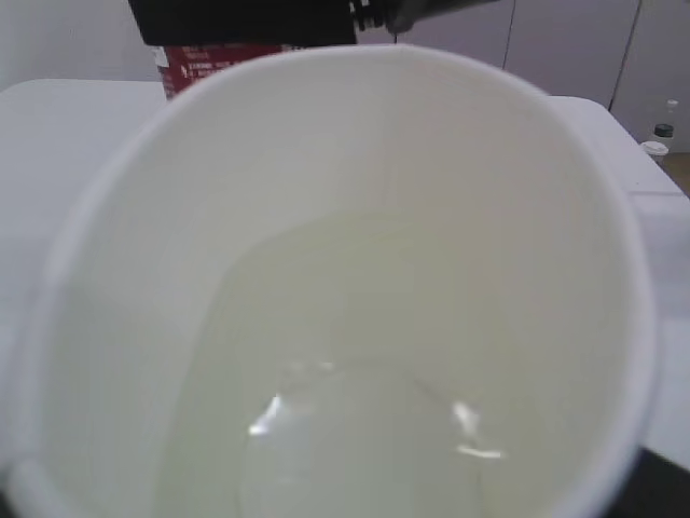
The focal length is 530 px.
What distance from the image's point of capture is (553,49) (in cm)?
177.1

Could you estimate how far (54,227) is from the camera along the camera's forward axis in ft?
1.110

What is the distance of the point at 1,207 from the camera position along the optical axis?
1.164 ft

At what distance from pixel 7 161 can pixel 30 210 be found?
0.090 metres

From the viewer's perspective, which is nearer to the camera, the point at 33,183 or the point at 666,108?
the point at 33,183

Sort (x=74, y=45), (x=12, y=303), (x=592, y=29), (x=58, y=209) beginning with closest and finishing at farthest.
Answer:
(x=12, y=303) < (x=58, y=209) < (x=74, y=45) < (x=592, y=29)

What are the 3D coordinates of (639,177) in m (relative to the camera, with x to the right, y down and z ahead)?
(0.225, -0.049, 0.409)

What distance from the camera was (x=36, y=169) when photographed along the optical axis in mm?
401

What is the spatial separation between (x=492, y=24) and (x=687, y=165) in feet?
2.920

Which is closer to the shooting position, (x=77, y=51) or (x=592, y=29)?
(x=77, y=51)

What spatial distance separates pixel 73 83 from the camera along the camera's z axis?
0.571 m

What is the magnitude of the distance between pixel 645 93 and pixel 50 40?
1.881 m

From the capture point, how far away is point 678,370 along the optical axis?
24.4cm

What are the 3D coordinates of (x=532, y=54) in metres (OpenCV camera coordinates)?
(0.623, -0.622, 1.782)

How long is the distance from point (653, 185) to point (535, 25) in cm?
153.3

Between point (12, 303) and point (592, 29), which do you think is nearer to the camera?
point (12, 303)

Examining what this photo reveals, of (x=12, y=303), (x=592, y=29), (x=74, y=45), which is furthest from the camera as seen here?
(x=592, y=29)

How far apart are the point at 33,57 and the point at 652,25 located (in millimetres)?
1822

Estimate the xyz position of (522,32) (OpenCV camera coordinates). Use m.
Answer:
(0.578, -0.680, 1.745)

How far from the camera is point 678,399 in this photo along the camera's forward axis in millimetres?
231

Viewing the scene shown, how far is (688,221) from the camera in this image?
0.356 meters

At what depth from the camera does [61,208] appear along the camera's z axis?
35.7 centimetres

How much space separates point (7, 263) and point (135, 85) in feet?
1.055
